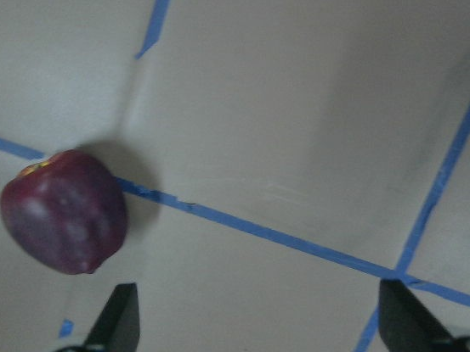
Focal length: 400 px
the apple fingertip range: 159mm
